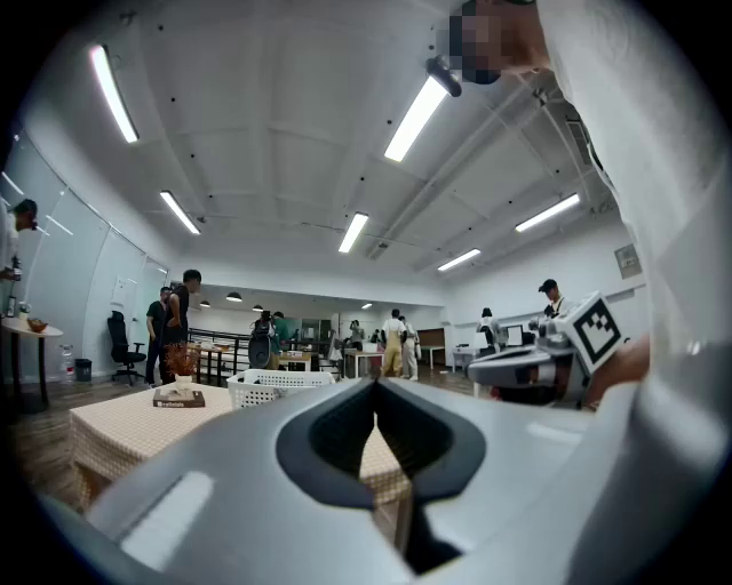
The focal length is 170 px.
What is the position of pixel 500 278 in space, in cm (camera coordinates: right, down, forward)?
(353.1, -38.2, 398.7)

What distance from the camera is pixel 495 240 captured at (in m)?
3.631

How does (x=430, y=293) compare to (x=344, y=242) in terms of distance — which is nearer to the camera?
(x=344, y=242)

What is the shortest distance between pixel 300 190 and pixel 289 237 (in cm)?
157.3

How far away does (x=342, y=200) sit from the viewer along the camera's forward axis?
302.8 centimetres

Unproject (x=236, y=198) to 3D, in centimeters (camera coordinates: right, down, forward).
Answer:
(-273.5, -194.2, 276.0)

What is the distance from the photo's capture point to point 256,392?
0.425 metres

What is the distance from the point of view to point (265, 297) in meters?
5.868

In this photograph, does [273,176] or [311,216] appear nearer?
[273,176]

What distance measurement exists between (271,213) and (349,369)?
181.21 inches

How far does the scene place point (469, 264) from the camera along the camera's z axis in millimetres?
4697

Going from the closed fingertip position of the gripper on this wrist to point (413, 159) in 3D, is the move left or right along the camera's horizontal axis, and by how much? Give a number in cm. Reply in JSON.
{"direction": "right", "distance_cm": 64.7}

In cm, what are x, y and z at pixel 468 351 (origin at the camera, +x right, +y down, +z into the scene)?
(264.2, 158.0, 410.1)

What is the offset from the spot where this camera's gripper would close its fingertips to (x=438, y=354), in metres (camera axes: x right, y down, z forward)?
(2.461, 2.179, 5.590)

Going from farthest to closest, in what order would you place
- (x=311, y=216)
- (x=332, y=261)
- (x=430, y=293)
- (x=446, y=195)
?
(x=430, y=293) → (x=332, y=261) → (x=311, y=216) → (x=446, y=195)

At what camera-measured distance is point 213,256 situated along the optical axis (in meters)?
3.335

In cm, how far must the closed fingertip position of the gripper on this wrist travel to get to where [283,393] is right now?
49.7

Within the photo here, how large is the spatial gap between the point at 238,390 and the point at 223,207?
14.300 ft

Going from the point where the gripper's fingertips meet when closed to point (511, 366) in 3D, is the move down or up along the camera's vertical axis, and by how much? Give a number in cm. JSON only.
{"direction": "down", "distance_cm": 2.8}

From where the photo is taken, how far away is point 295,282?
13.017 feet

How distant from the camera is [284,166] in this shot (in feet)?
7.609

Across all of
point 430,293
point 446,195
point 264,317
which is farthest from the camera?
point 430,293

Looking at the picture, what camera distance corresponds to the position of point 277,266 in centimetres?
388.9

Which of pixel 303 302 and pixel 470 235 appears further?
pixel 303 302

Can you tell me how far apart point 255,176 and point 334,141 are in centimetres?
159.0

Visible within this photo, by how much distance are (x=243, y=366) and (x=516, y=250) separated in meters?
7.604

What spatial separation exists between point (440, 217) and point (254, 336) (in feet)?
12.791
